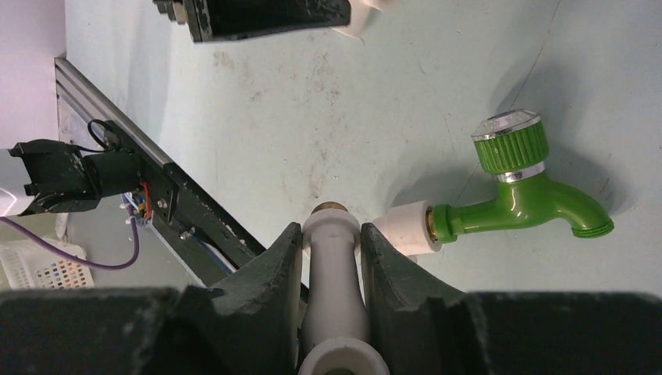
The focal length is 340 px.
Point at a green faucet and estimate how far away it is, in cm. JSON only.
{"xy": [536, 199], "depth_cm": 19.4}
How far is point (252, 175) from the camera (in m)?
0.370
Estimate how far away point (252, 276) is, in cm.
8.7
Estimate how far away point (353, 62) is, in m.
0.269
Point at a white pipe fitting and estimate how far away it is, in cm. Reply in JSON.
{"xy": [336, 349], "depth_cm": 7.8}
